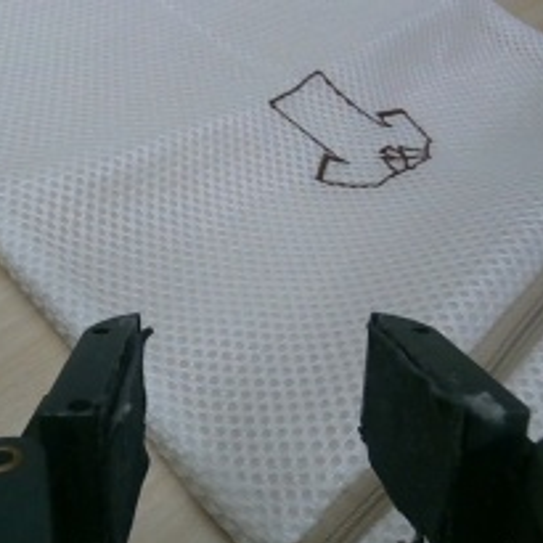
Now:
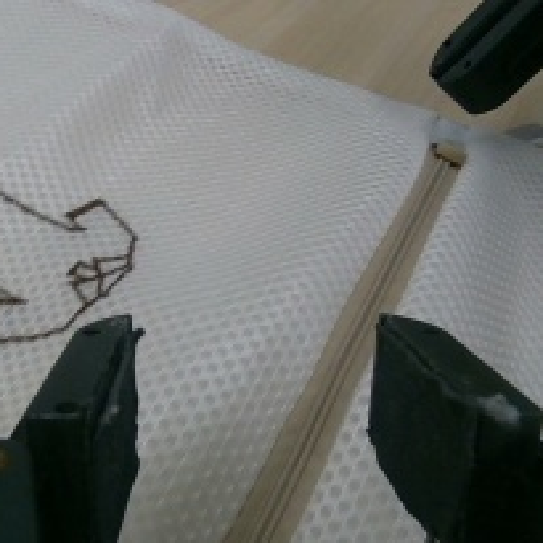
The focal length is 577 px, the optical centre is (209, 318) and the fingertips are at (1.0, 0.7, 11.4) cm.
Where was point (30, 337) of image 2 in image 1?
[351, 185]
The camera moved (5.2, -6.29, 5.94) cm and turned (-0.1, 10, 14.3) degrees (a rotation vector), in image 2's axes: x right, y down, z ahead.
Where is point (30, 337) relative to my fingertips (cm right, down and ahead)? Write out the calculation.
Match in image 1: (351, 185)
Lens distortion: small
Corrected for the turn = (351, 185) rotated by (0.1, -10, -14.3) degrees = (212, 169)
Disparity in x = 212 - 30 = 182 px
Pixels from centre = 212 - 209 = 3 px
Depth = (focal length * move right - pixels from centre * move ahead) / disparity = (577 * 5.2 - 3 * 5.94) / 182 = (3000.4 - 17.82) / 182 = 2982.58 / 182 = 16.4 cm
Right of the camera = (x - centre x) * depth / focal length = (30 - 209) * 16.4 / 577 = -5.1 cm
Down from the camera = (y - centre y) * depth / focal length = (337 - 318) * 16.4 / 577 = 0.5 cm
Offset = (right, down, depth) - fingertips = (-5.1, 0.5, 16.4) - (1.0, 0.7, 11.4) = (-6.1, -0.2, 5.0) cm
Between the fingers? no
